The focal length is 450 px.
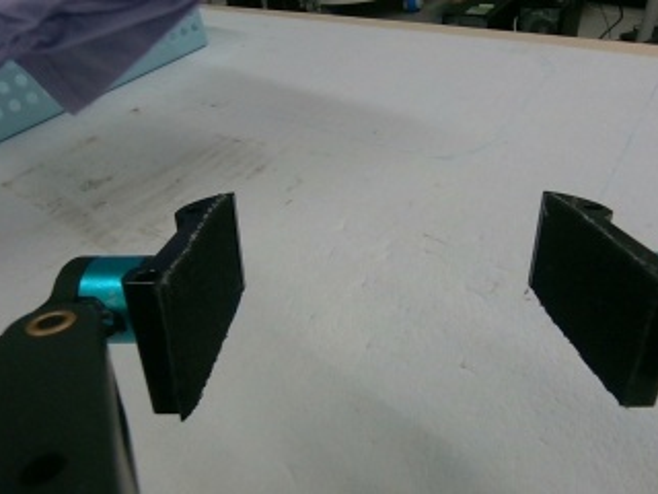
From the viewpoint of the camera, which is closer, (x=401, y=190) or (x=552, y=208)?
(x=552, y=208)

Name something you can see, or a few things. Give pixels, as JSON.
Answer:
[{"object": "cloth", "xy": [48, 40]}]

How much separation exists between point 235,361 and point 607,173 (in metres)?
0.215

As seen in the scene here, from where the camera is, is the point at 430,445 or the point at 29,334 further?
the point at 430,445

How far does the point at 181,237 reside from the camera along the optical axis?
0.090m

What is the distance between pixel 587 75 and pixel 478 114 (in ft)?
0.326

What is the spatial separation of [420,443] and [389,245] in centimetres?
9.9

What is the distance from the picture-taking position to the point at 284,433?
16.1 centimetres

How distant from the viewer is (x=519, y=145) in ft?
0.880

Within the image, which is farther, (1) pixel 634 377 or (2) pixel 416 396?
(2) pixel 416 396

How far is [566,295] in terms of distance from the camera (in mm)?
95

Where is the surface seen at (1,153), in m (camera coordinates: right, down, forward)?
(-0.267, -0.077, 0.376)

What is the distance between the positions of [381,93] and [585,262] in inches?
11.44

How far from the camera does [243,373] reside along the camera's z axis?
0.596 feet

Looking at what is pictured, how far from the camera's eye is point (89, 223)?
0.279 m

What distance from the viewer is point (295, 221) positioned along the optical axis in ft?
0.813

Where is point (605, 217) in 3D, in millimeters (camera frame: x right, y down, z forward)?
(57, -6, 89)

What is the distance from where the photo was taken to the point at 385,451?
149mm
